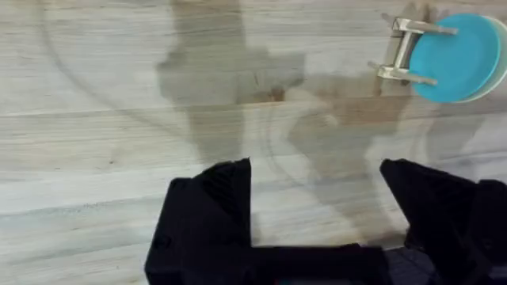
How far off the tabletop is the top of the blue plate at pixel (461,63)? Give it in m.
0.115 meters
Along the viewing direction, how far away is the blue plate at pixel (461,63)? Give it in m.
0.377 meters
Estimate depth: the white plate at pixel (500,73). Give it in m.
0.354 meters
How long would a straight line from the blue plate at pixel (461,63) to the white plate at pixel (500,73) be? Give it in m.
0.042 meters
